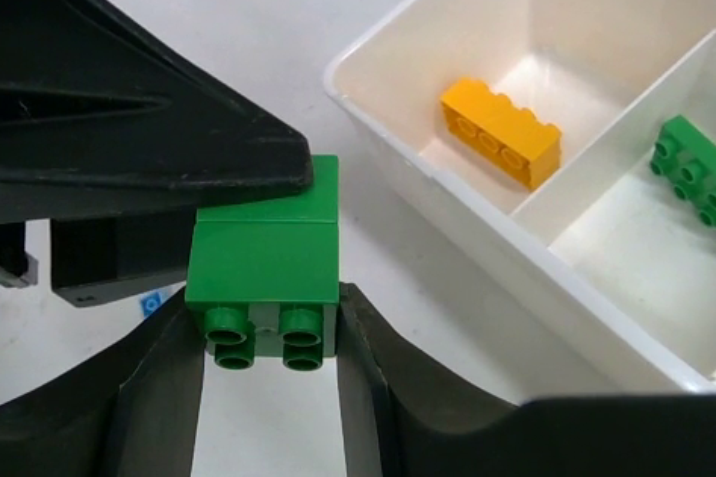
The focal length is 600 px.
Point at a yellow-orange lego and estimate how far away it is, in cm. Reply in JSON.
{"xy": [522, 144], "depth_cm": 28.8}
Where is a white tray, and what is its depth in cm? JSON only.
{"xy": [613, 26], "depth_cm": 29.2}
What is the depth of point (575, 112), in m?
0.322
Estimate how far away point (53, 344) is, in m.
0.381
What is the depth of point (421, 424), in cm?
6.1
